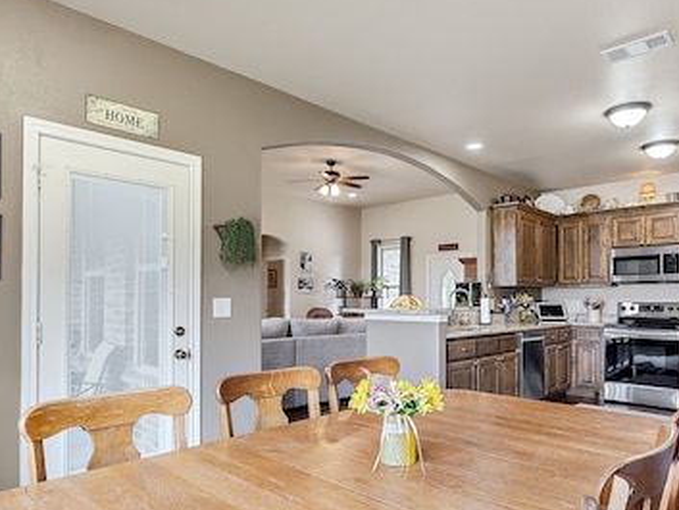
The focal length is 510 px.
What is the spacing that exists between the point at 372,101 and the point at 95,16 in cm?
190

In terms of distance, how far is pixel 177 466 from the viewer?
136 cm

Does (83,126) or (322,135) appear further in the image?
(322,135)

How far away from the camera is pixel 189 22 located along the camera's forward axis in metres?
2.97

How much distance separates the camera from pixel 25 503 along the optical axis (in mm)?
1113

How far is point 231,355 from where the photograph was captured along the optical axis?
335 centimetres

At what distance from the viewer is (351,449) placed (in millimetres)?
1517

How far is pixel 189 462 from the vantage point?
139 centimetres

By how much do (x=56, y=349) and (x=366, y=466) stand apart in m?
1.97

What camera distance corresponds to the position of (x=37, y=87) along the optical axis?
271 cm

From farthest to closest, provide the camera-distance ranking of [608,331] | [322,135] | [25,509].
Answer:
[608,331] → [322,135] → [25,509]

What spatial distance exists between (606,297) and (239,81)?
5379 mm

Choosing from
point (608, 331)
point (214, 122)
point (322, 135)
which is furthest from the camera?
point (608, 331)

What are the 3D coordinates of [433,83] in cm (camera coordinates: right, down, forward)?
(67, -118, 373)

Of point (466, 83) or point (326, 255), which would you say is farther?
point (326, 255)

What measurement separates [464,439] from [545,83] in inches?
115

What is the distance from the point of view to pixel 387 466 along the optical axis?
1361 millimetres

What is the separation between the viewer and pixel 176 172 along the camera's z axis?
3.17 meters

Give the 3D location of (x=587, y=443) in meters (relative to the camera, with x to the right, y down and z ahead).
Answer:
(0.77, 0.59, 1.53)

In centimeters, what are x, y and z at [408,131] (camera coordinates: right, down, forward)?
(63, -108, 473)

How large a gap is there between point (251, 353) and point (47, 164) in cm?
161

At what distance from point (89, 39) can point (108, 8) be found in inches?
7.8

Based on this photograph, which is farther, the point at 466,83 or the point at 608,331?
the point at 608,331
